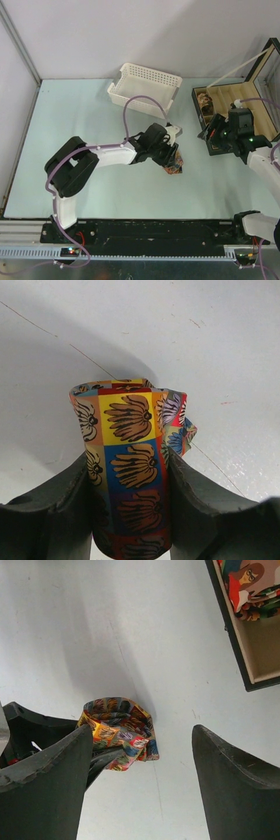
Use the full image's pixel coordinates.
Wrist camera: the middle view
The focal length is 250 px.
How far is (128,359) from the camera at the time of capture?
6.57 inches

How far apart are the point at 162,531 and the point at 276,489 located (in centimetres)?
16.2

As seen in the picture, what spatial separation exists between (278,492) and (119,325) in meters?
0.196

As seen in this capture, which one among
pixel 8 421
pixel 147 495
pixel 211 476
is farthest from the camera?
pixel 211 476

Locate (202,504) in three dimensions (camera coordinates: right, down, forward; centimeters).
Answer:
(1.6, 2.2, 6.5)

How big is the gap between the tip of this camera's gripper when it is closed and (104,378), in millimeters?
51

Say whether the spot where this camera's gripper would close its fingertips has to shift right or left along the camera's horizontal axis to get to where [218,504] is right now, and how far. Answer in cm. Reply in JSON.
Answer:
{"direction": "right", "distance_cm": 2.6}

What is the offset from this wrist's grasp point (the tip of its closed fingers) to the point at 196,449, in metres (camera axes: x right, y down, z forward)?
(0.048, 0.004, 0.042)

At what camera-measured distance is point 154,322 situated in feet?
0.556

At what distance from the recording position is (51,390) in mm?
154

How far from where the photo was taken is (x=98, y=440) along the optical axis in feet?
0.327

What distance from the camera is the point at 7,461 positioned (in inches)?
5.91

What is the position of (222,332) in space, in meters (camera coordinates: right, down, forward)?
(0.062, -0.065, 0.187)

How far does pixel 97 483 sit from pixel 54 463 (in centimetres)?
6.9

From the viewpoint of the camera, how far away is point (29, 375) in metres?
0.149

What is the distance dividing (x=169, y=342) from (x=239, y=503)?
0.128m

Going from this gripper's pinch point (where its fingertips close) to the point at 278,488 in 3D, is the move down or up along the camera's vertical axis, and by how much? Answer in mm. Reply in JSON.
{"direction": "down", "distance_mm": 43}

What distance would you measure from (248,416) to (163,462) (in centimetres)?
12.5

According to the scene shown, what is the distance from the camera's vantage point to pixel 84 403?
3.88 inches

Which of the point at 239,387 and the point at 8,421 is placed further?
the point at 239,387

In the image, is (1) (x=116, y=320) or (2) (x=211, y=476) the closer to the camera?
(1) (x=116, y=320)

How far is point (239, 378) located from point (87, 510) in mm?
155

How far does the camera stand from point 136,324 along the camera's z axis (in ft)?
0.544

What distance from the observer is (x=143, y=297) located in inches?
6.50

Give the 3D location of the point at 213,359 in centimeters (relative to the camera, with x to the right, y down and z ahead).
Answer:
(5.4, -4.5, 18.7)

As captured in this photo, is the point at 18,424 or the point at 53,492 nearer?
the point at 53,492

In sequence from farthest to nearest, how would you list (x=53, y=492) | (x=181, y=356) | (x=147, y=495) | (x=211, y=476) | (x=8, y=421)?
(x=211, y=476) > (x=181, y=356) > (x=8, y=421) > (x=147, y=495) > (x=53, y=492)
